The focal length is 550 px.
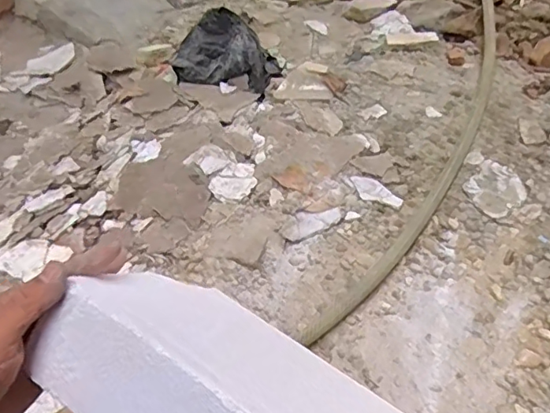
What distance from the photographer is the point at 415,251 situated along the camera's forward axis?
0.754 m

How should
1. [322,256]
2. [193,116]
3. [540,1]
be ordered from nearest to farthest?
[322,256]
[193,116]
[540,1]

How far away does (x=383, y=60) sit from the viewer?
3.557 feet

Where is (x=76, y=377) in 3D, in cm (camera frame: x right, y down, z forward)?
(-13.5, 11.6, 37.1)

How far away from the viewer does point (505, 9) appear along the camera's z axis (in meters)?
1.230

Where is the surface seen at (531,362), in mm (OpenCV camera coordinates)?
(291, 177, 628)

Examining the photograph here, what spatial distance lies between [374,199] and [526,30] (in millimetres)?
621

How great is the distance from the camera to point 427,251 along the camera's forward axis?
75.6cm

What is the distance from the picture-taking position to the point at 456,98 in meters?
0.970

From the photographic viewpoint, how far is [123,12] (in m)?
1.307

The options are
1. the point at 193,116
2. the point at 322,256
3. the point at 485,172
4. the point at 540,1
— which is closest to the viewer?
the point at 322,256

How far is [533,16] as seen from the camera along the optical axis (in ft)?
3.968

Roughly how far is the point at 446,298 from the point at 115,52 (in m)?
0.918

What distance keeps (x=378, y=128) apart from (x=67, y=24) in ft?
2.868

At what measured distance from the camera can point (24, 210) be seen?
33.59 inches

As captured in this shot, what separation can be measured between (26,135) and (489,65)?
89.1 centimetres

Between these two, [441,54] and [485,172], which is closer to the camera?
[485,172]

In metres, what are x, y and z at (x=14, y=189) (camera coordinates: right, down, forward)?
(-0.436, -0.028, 0.917)

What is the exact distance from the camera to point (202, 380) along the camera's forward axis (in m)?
0.349

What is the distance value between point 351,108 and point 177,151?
1.021 feet

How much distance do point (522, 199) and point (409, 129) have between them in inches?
8.35
